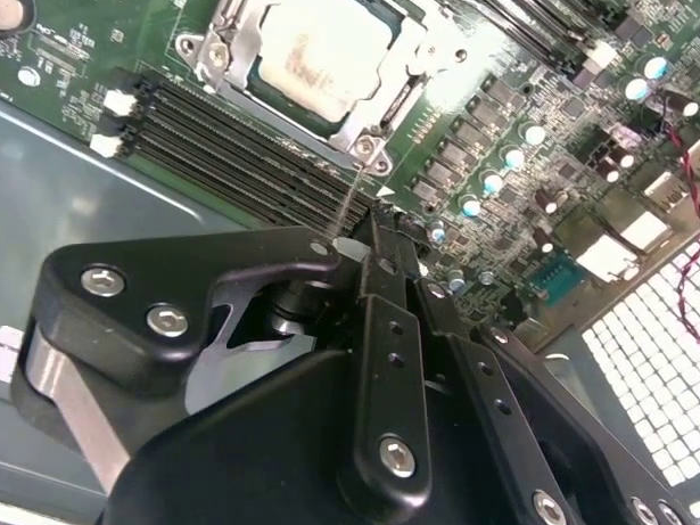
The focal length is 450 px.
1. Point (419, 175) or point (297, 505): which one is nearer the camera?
point (297, 505)
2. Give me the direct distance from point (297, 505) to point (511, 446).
3.6 cm
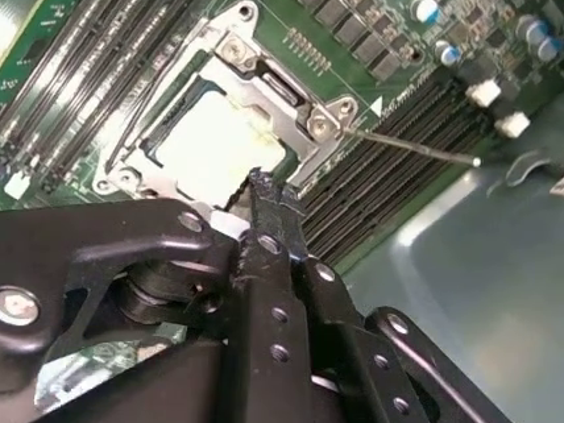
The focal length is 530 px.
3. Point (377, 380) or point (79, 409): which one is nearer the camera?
point (79, 409)
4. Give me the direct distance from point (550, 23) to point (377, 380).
18.3 cm
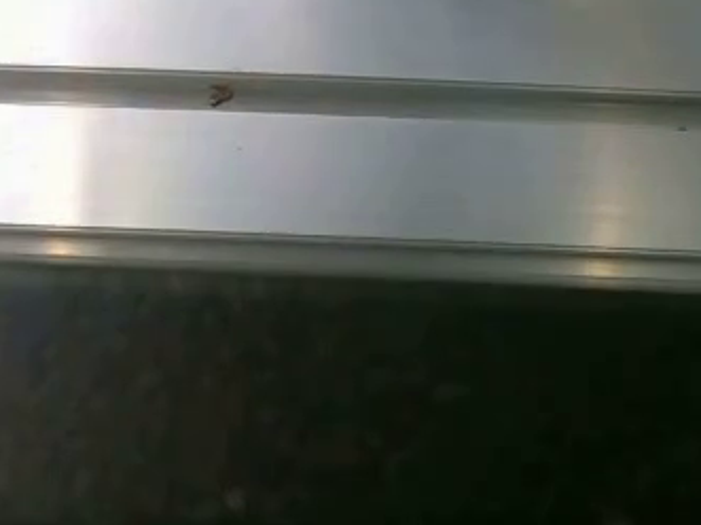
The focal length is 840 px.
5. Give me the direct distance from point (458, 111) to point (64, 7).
10.0 cm
